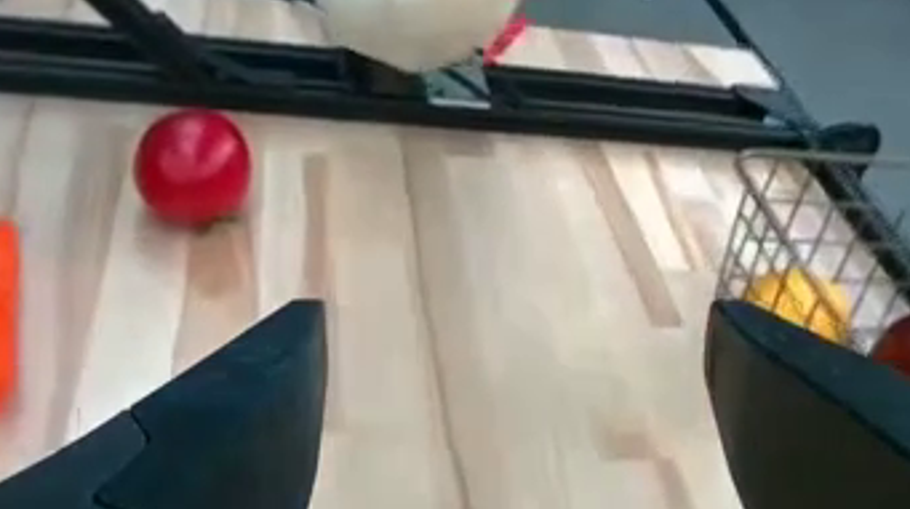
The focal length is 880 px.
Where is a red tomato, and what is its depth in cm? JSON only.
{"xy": [190, 153], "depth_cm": 50.6}
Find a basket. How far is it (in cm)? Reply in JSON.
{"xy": [873, 227], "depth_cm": 66.2}
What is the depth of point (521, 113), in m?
0.682
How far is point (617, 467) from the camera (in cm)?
45.5
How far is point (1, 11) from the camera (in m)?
0.669
